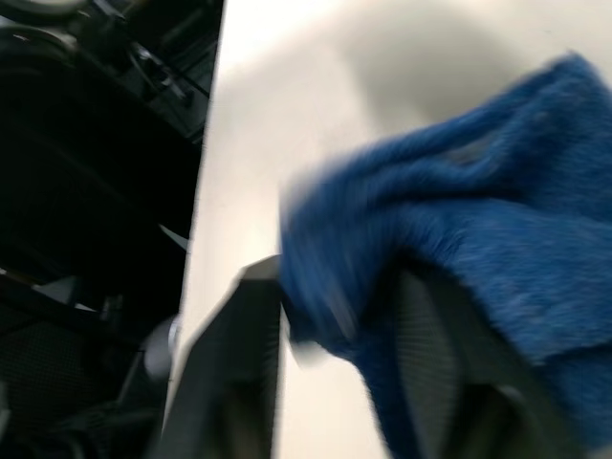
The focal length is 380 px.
How far are pixel x=500, y=59 and the sock at x=496, y=240 from each other?
Approx. 12.1 cm
What depth would a depth sensor at the camera report for the sock at x=496, y=240?
Approx. 7.1 cm
Assess if pixel x=378, y=156 is at a larger distance from the camera than pixel x=382, y=84. Return a boolean.
False
Of pixel x=558, y=269 and pixel x=87, y=314, which one is farther from the camera?
Pixel x=87, y=314
Q: distance between pixel x=382, y=84 and pixel x=558, y=269?
Approx. 15.0 cm
How far is it from pixel x=563, y=315 over to pixel x=603, y=149?
Approx. 4.6 cm
Pixel x=603, y=149 and pixel x=500, y=59: which is further from the camera?
Pixel x=500, y=59
How far is pixel x=87, y=314 away from pixel x=378, y=156?
Approx. 51.0 cm
